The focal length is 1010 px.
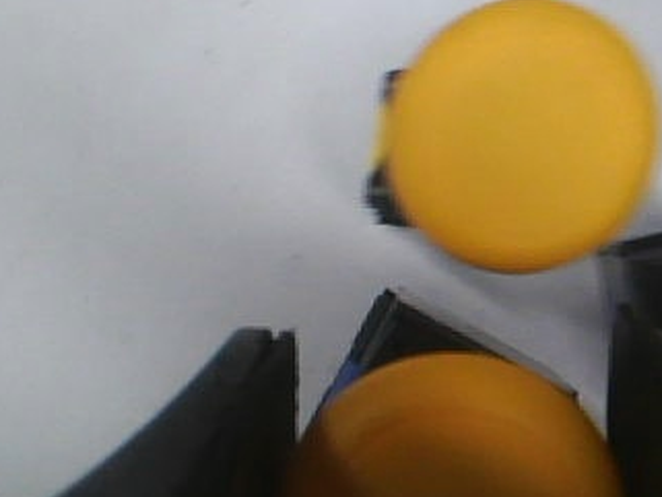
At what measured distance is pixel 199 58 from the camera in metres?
0.211

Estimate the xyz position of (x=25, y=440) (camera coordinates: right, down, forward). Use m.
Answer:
(-0.060, 0.038, 0.217)

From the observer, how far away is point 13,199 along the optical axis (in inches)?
8.42

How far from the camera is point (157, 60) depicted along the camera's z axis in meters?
0.212

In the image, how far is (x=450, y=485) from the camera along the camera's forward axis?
0.355 ft

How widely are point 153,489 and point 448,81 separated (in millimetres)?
70

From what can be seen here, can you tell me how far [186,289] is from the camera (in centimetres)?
21.4

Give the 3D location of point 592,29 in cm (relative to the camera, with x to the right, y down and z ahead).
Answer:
(3.6, -3.0, 13.3)

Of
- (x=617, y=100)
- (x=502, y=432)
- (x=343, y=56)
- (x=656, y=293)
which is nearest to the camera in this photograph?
(x=502, y=432)

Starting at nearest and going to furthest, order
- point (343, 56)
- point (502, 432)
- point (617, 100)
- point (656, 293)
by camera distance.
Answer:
point (502, 432) < point (617, 100) < point (656, 293) < point (343, 56)

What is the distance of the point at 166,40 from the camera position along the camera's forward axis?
0.693ft

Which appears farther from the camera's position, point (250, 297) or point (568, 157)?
point (250, 297)

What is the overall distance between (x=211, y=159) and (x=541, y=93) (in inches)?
3.74

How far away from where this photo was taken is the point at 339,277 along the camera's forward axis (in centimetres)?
21.3

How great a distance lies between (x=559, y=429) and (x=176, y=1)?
0.446 ft

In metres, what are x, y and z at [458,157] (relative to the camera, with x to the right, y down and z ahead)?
(0.017, -0.012, 0.134)

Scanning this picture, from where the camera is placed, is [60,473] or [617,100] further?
[60,473]

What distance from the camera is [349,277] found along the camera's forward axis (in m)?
0.213

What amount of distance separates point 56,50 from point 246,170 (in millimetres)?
45

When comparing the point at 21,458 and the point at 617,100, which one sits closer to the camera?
the point at 617,100

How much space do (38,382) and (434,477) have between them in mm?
128

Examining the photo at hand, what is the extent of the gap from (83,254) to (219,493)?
128 mm

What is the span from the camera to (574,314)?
0.695ft
